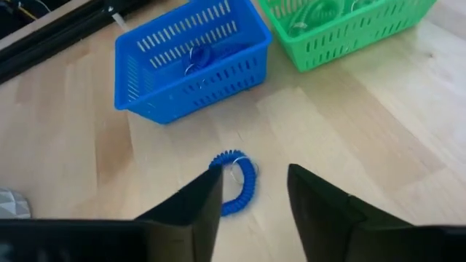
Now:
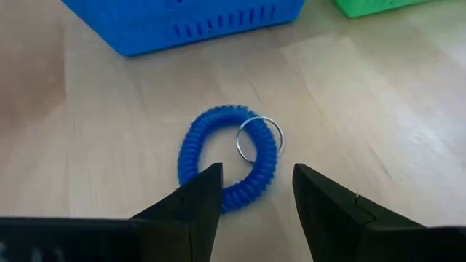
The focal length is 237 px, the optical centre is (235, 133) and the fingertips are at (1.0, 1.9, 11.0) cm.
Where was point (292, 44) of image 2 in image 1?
[263, 99]
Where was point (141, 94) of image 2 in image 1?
[175, 148]
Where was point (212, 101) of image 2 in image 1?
[215, 148]
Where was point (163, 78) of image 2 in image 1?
[186, 135]
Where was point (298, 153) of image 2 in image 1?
[268, 176]
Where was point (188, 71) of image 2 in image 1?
[200, 128]
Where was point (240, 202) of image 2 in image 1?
[234, 210]
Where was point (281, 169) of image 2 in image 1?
[258, 188]
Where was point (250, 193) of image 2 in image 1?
[241, 204]
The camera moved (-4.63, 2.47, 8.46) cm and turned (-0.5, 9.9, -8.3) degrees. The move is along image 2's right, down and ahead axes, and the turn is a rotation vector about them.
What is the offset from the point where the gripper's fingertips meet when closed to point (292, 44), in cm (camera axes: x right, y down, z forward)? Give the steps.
Match in image 1: (263, 99)
Lens distortion: small
Corrected for the turn = (263, 99) rotated by (0.5, -9.9, 8.3) degrees = (227, 99)
Disparity in x = 227 - 292 = -65 px
Pixels from centre = 227 - 235 = -8 px
Depth = (focal length * move right - pixels from centre * move ahead) / disparity = (237 * (-4.63) - (-8) * 8.46) / (-65) = (-1097.31 - (-67.68)) / (-65) = -1029.63 / (-65) = 15.8 cm
Right of the camera = (x - centre x) * depth / focal length = (292 - 235) * 15.8 / 237 = 3.8 cm
Down from the camera = (y - centre y) * depth / focal length = (44 - 133) * 15.8 / 237 = -5.9 cm
Offset = (right, down, depth) - fingertips = (3.8, -5.9, 15.8) - (1.0, 1.9, 11.0) = (2.8, -7.8, 4.8) cm
Between the fingers? no
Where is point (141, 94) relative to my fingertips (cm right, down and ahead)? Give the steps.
Match in image 1: (175, 148)
Lens distortion: small
Corrected for the turn = (175, 148) rotated by (0.5, -9.9, 8.3) degrees = (128, 134)
Disparity in y = 134 - 94 = 40 px
Pixels from centre = 134 - 133 = 1 px
Depth = (focal length * move down - pixels from centre * move ahead) / disparity = (237 * 2.47 - 1 * 8.46) / 40 = (585.39 - 8.46) / 40 = 576.93 / 40 = 14.4 cm
Right of the camera = (x - centre x) * depth / focal length = (141 - 235) * 14.4 / 237 = -5.7 cm
Down from the camera = (y - centre y) * depth / focal length = (94 - 133) * 14.4 / 237 = -2.4 cm
Offset = (right, down, depth) - fingertips = (-5.7, -2.4, 14.4) - (1.0, 1.9, 11.0) = (-6.7, -4.3, 3.4) cm
Between the fingers? no
